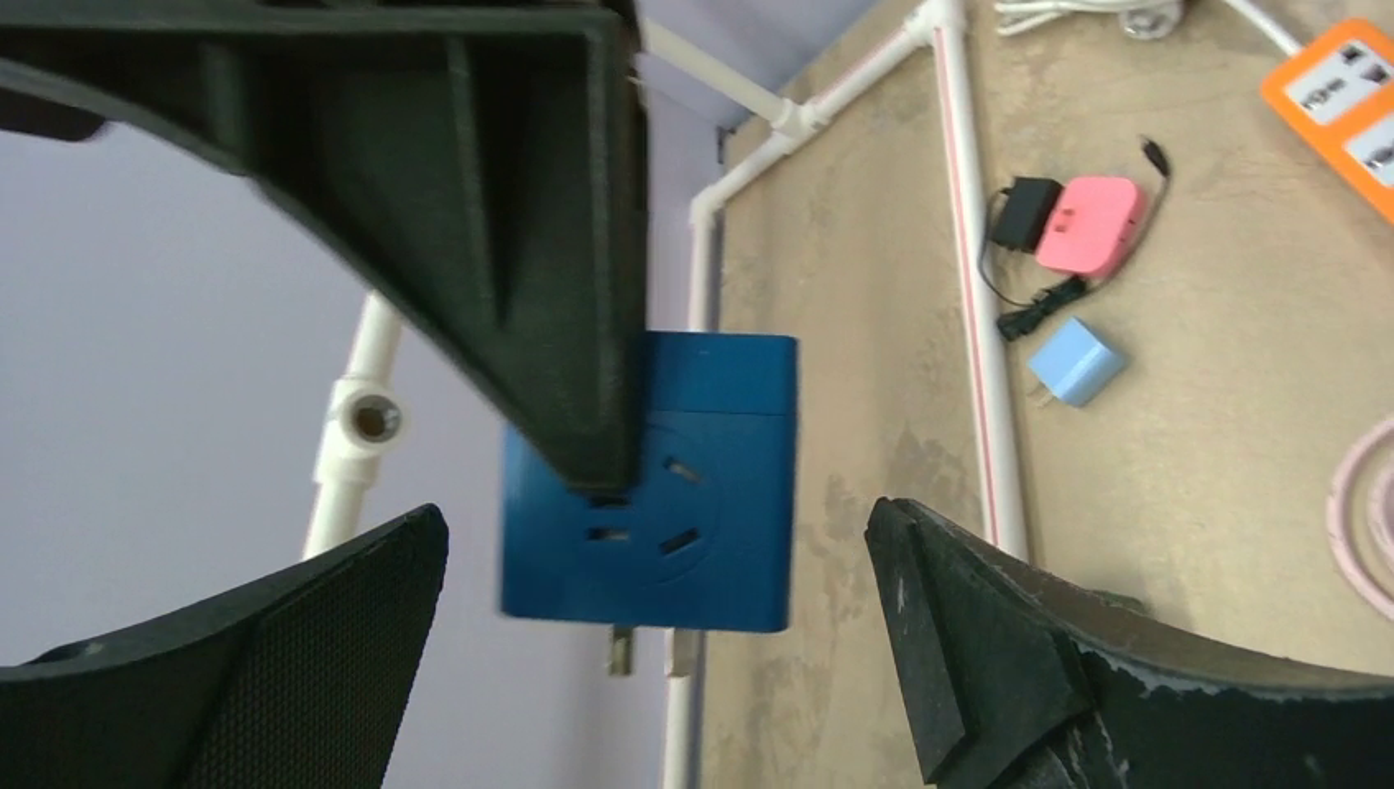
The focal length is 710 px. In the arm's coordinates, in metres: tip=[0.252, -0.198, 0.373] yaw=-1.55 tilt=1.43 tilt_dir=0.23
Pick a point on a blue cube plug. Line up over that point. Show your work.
Blue cube plug: at (669, 554)
Going straight down, the gripper lands at: (669, 516)
Gap right in the image ≈ 0.010 m
Gap up in the image ≈ -0.011 m
Image right, in the arm's axes = (cos(yaw), sin(yaw)) = (cos(-1.55), sin(-1.55)) = (0.021, -1.000)
Image up, in the arm's axes = (-sin(yaw), cos(yaw)) = (1.000, 0.021)
Move = gap right × image right + gap up × image up = 0.010 × (0.021, -1.000) + (-0.011) × (1.000, 0.021) = (-0.011, -0.010) m
Goal = tip + move = (0.252, -0.198) + (-0.011, -0.010) = (0.241, -0.208) m
Length of the move = √((-0.011)² + (-0.010)²) = 0.015 m
Lined up to begin with (within 0.02 m)? 0.015 < 0.02, so yes
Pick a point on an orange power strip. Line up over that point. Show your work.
Orange power strip: at (1329, 89)
Going straight down, the gripper lands at: (669, 516)
Gap right in the image ≈ 0.095 m
Gap up in the image ≈ 0.258 m
Image right, in the arm's axes = (cos(yaw), sin(yaw)) = (cos(-1.55), sin(-1.55)) = (0.021, -1.000)
Image up, in the arm's axes = (-sin(yaw), cos(yaw)) = (1.000, 0.021)
Move = gap right × image right + gap up × image up = 0.095 × (0.021, -1.000) + 0.258 × (1.000, 0.021) = (0.260, -0.090) m
Goal = tip + move = (0.252, -0.198) + (0.260, -0.090) = (0.512, -0.288) m
Length of the move = √(0.260² + (-0.090)²) = 0.275 m
Lined up to begin with (within 0.02 m)? 0.275 ≥ 0.02, so no
